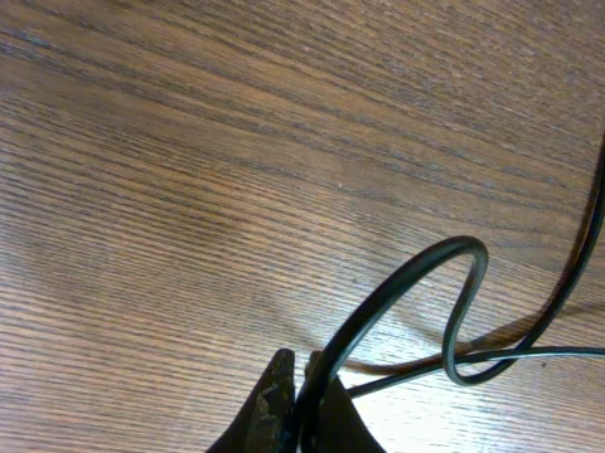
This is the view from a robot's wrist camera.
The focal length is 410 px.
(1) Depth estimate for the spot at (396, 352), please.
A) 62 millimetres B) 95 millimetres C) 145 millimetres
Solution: C
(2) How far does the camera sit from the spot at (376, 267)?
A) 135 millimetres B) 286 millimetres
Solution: A
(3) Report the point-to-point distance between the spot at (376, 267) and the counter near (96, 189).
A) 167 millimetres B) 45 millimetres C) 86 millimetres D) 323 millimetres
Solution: C
